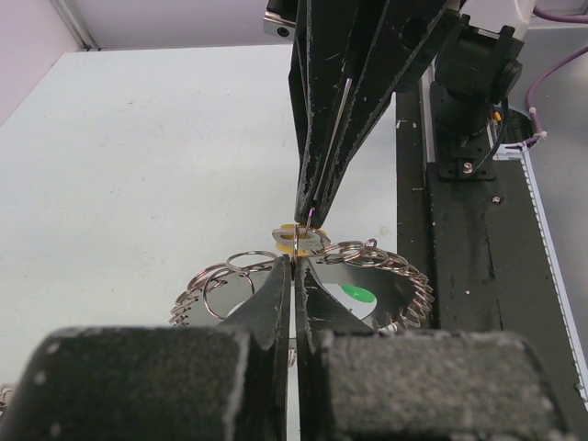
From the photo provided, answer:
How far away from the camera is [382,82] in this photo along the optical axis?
12.0cm

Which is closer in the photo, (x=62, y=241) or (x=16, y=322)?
(x=16, y=322)

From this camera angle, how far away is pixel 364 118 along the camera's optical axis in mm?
127

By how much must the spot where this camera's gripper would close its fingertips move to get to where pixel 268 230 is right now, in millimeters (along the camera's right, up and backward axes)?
(-34, 9, -305)

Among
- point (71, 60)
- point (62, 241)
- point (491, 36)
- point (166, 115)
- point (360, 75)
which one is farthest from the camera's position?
point (71, 60)

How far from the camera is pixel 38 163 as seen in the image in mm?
578

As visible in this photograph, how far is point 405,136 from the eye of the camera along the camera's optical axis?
0.525 metres

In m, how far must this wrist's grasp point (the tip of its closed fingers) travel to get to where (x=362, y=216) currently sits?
0.313

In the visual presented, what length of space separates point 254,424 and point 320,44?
0.110m

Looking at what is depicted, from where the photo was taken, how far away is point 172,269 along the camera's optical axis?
17.27 inches

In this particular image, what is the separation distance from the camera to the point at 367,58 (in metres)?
0.116

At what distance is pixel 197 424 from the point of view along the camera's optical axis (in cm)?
3.0

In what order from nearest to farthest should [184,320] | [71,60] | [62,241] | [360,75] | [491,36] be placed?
1. [360,75]
2. [184,320]
3. [491,36]
4. [62,241]
5. [71,60]

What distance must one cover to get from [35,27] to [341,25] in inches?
33.73

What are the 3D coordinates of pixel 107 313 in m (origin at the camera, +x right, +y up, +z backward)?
(-0.221, -0.106, -0.416)

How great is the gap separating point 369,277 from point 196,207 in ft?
1.174

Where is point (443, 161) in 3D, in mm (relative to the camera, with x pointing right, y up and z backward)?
(192, 81, -469)

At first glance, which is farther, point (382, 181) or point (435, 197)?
point (382, 181)

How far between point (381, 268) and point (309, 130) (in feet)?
0.272

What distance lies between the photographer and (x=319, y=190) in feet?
0.470

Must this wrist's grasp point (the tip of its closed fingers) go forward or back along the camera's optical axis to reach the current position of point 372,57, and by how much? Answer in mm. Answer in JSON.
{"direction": "back", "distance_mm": 34}

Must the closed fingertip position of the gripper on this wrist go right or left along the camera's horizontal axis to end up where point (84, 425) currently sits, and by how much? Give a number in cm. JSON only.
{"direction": "left", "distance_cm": 1.6}

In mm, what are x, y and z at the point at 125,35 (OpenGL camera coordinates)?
(-385, 421, -797)

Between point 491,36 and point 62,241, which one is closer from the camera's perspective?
point 491,36

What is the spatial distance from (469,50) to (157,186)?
1.423 feet

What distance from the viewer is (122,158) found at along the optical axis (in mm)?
562

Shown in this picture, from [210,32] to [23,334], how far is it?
0.651m
